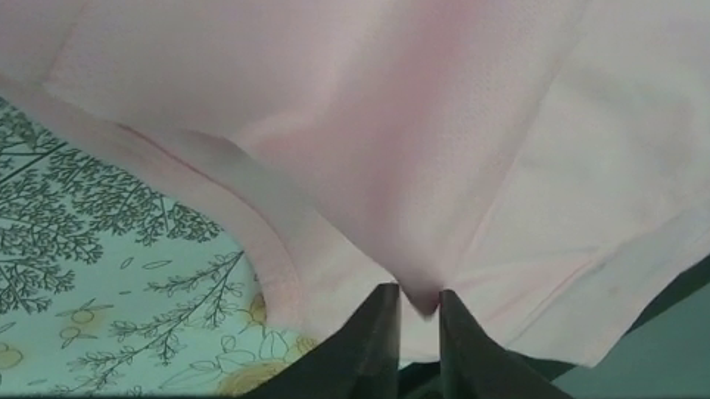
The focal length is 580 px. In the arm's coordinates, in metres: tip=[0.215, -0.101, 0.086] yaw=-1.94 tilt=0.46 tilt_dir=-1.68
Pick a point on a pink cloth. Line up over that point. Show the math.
Pink cloth: at (498, 84)
Going straight down, the gripper lands at: (402, 275)
Offset right in the image ~ 0.045 m
Offset up in the image ~ 0.030 m
Image right, in the arm's axes = (cos(yaw), sin(yaw)) = (cos(-1.94), sin(-1.94)) = (-0.361, -0.933)
Image up, in the arm's axes = (-sin(yaw), cos(yaw)) = (0.933, -0.361)
Move = offset right * image right + offset up * image up = 0.045 * (-0.361, -0.933) + 0.030 * (0.933, -0.361) = (0.012, -0.053) m
New position = tip + move = (0.215, -0.101) + (0.012, -0.053) = (0.227, -0.154) m
Distance to move = sqrt(0.012**2 + (-0.053)**2) = 0.054 m
Lined up to begin with (within 0.02 m)? 0.054 >= 0.02, so no
